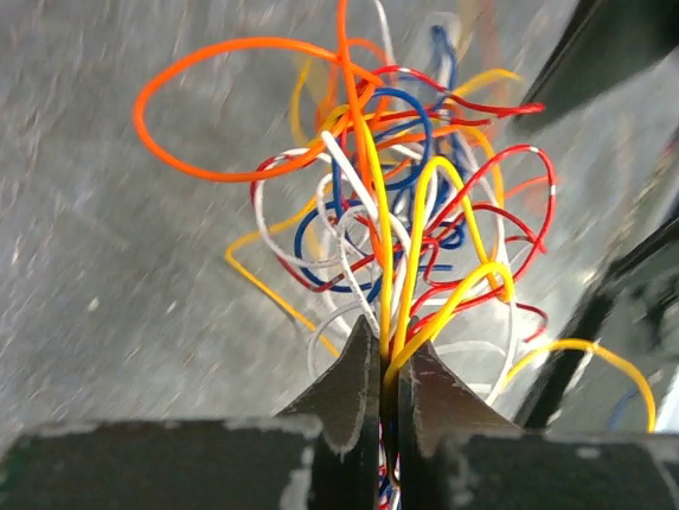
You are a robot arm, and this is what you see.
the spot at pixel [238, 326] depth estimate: 21.5 cm
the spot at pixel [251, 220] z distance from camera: 21.6 cm
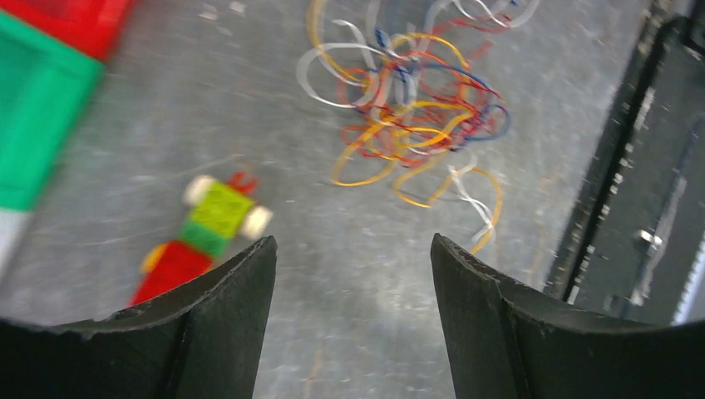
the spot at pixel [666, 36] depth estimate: 35.2 cm
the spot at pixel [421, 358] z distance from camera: 33.1 cm
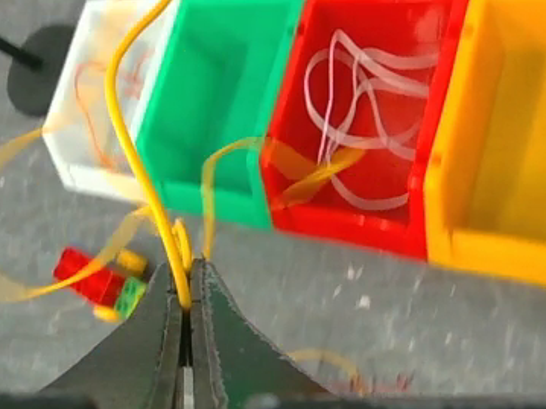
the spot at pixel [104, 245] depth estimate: 63.1 cm
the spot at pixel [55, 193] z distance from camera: 68.3 cm
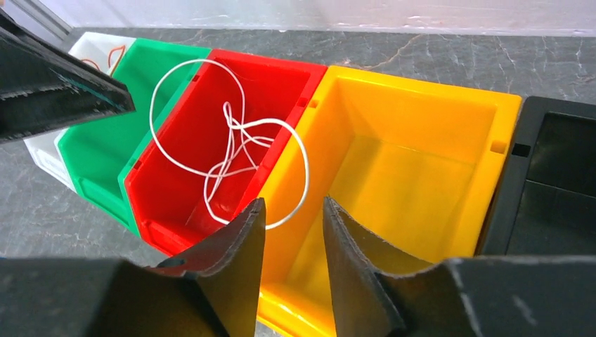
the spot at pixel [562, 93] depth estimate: 23.2 cm
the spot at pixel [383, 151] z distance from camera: 26.0 cm
